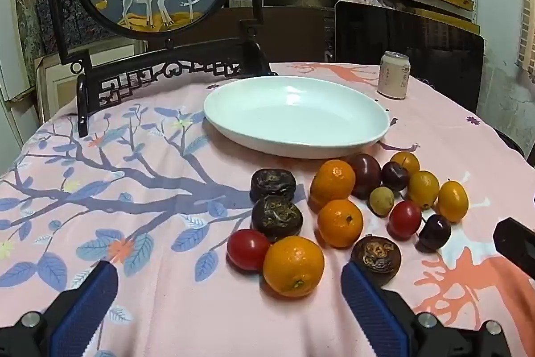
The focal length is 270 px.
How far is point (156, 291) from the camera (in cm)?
18.0
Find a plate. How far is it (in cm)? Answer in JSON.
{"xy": [291, 117], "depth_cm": 38.1}
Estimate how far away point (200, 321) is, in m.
0.162
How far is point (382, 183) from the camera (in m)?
0.241
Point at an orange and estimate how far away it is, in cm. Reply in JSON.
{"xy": [294, 266], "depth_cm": 15.6}
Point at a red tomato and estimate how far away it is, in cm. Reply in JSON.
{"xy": [246, 247], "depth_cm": 18.4}
